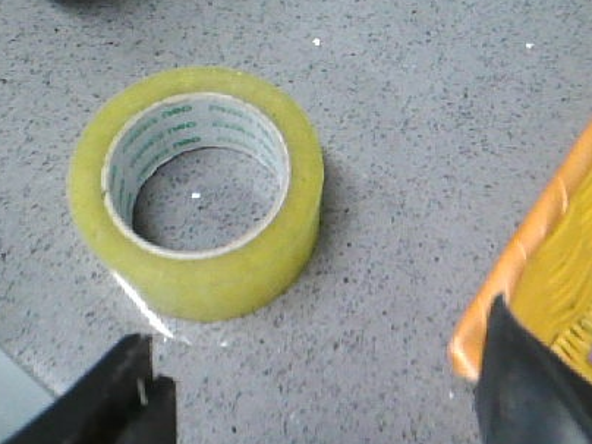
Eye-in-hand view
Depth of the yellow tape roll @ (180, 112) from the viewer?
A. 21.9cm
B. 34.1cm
B.
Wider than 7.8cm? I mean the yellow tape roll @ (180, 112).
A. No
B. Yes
B.
